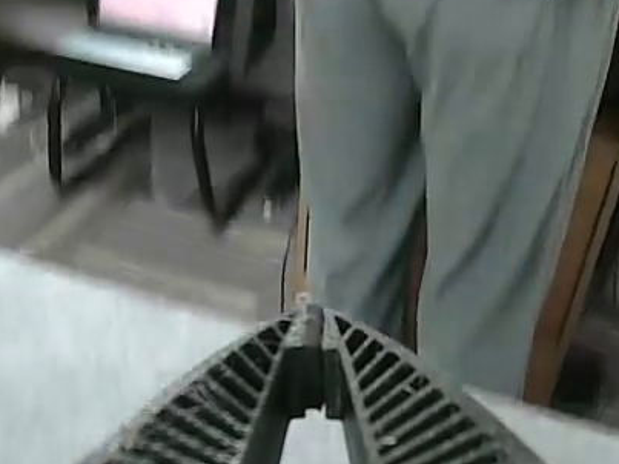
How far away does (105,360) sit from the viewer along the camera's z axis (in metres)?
0.511

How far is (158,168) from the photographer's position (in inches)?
82.42

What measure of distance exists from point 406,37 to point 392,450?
2.142 feet

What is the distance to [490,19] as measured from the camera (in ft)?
2.085

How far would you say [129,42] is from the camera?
1.787m

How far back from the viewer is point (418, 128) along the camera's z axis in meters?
0.825

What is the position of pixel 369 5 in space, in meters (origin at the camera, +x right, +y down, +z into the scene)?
(0.062, -0.234, 0.707)

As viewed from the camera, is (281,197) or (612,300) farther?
(281,197)

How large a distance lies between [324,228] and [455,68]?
1.004 ft

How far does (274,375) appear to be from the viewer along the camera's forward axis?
109mm

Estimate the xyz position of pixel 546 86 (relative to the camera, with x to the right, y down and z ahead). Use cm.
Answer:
(23.0, -14.1, 66.3)

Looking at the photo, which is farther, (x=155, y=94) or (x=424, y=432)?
(x=155, y=94)

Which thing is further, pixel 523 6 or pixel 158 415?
pixel 523 6

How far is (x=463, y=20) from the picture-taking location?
647mm

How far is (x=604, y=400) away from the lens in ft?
4.737

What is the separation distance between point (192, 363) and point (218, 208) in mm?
1468

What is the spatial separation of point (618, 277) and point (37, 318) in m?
1.564

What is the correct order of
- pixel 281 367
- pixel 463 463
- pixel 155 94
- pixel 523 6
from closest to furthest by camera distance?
pixel 463 463 → pixel 281 367 → pixel 523 6 → pixel 155 94

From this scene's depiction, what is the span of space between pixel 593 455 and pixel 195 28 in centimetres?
152.0

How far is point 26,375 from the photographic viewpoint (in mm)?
498

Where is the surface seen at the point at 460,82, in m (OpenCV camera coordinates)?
(0.151, -0.150, 0.686)

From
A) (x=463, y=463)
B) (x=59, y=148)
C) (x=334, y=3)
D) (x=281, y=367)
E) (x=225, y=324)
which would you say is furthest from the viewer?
(x=59, y=148)

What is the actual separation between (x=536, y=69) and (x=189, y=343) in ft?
1.332
